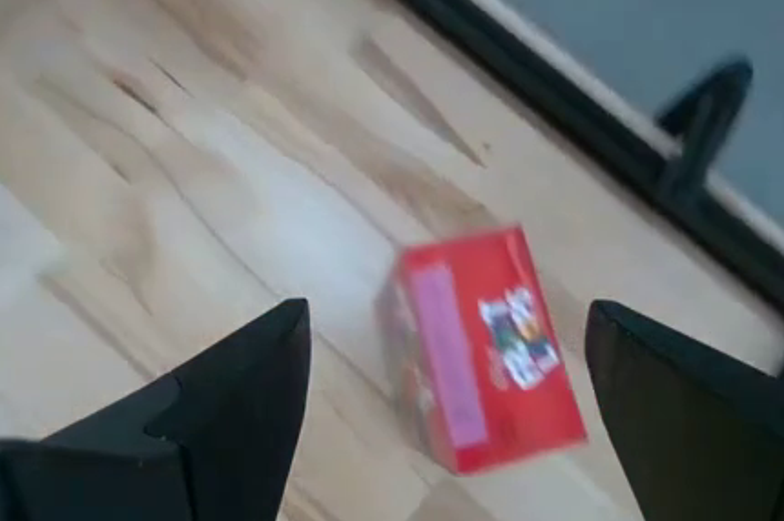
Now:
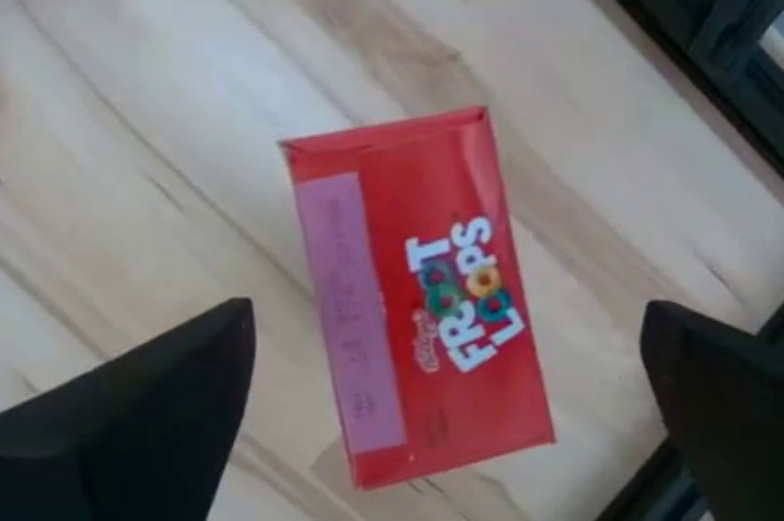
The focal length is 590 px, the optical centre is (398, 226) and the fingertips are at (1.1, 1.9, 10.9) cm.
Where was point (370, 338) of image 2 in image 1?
[460, 367]
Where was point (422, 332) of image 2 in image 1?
[494, 363]
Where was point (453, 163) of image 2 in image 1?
[503, 255]
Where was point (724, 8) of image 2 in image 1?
[674, 167]
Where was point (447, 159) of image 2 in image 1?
[500, 253]
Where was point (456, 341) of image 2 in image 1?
[517, 368]
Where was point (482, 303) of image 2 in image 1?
[530, 343]
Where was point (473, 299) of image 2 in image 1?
[524, 340]
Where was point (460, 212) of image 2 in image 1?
[511, 285]
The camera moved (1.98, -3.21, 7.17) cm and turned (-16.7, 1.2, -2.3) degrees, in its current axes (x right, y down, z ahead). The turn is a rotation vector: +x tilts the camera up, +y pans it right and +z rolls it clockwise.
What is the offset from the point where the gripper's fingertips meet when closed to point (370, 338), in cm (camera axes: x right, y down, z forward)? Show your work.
Match in image 1: (460, 367)
Lens distortion: small
Without the rotation = (460, 367) rotated by (16.7, -1.2, 2.3) degrees = (444, 194)
Shift in y = 194 - 338 = -144 px
Pixels from centre = 194 - 226 = -32 px
Depth = (focal length * move down - pixels from centre * move ahead) / shift = (590 * (-3.21) - (-32) * 7.17) / (-144) = (-1893.9 - (-229.44)) / (-144) = -1664.46 / (-144) = 11.6 cm
Right of the camera = (x - centre x) * depth / focal length = (370 - 398) * 11.6 / 590 = -0.6 cm
Down from the camera = (y - centre y) * depth / focal length = (338 - 226) * 11.6 / 590 = 2.2 cm
Offset = (right, down, depth) - fingertips = (-0.6, 2.2, 11.6) - (1.1, 1.9, 10.9) = (-1.7, 0.3, 0.7) cm
Between the fingers? yes
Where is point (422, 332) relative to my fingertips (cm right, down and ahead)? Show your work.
Match in image 1: (494, 363)
Lens distortion: small
Without the rotation = (494, 363) rotated by (16.7, -1.2, 2.3) degrees = (477, 192)
Shift in y = 192 - 332 = -140 px
Pixels from centre = 192 - 226 = -34 px
Depth = (focal length * move down - pixels from centre * move ahead) / shift = (590 * (-3.21) - (-34) * 7.17) / (-140) = (-1893.9 - (-243.78)) / (-140) = -1650.12 / (-140) = 11.8 cm
Right of the camera = (x - centre x) * depth / focal length = (422 - 398) * 11.8 / 590 = 0.5 cm
Down from the camera = (y - centre y) * depth / focal length = (332 - 226) * 11.8 / 590 = 2.1 cm
Offset = (right, down, depth) - fingertips = (0.5, 2.1, 11.8) - (1.1, 1.9, 10.9) = (-0.6, 0.2, 0.9) cm
Between the fingers? maybe
